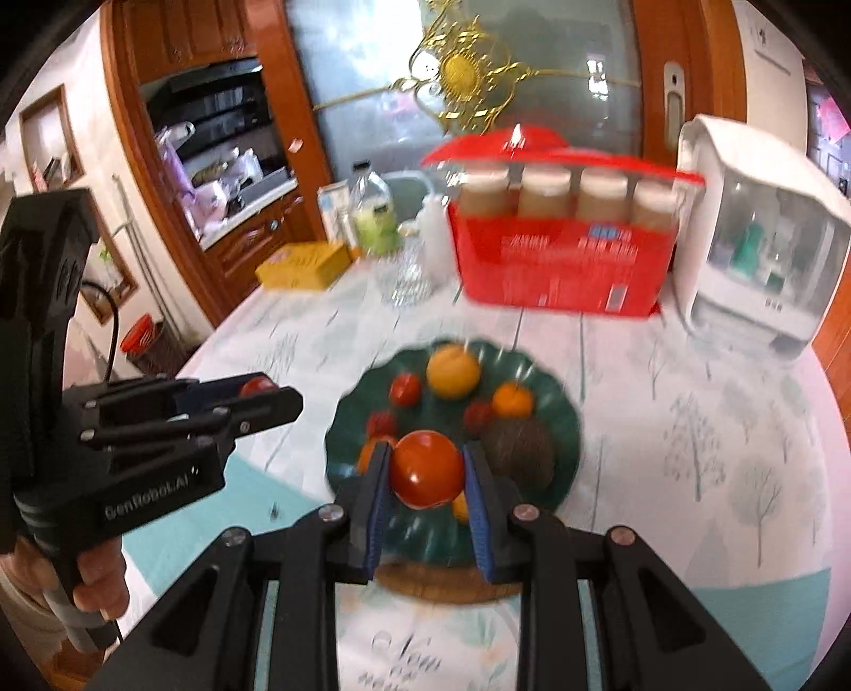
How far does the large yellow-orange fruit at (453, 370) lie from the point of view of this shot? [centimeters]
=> 31.1 centimeters.
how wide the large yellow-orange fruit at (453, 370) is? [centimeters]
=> 5.5 centimeters.
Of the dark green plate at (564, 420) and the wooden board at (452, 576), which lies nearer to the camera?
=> The wooden board.
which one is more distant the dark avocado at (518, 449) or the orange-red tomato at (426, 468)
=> The dark avocado.
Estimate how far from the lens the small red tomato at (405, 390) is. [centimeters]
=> 33.2 centimeters.
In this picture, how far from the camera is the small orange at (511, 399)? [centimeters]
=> 29.3 centimeters.
